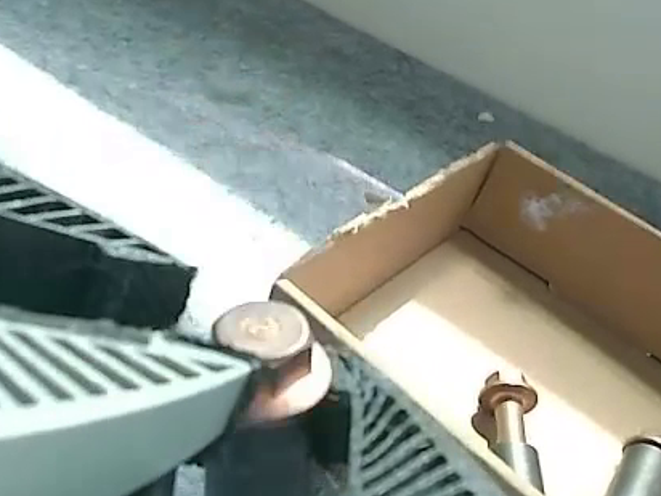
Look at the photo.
- how about the spot at pixel (547, 487), is it farther than 20 cm from the camera
Answer yes or no.
- Yes.
- Can you tell how far the spot at pixel (116, 317) is from the camera?
- 10.9 cm.
- Please tell me whether the spot at pixel (32, 260) or the spot at pixel (586, 111) is farther from the camera.
- The spot at pixel (586, 111), it's more distant.
- Tell me the distance from the viewpoint to the spot at pixel (480, 164).
- I'd estimate 32.3 cm.
- What's the distance from my viewpoint to the spot at pixel (637, 169)?
- Its depth is about 45.5 cm.
- Estimate the camera's range to the spot at pixel (432, 493).
- Estimated at 9.2 cm.
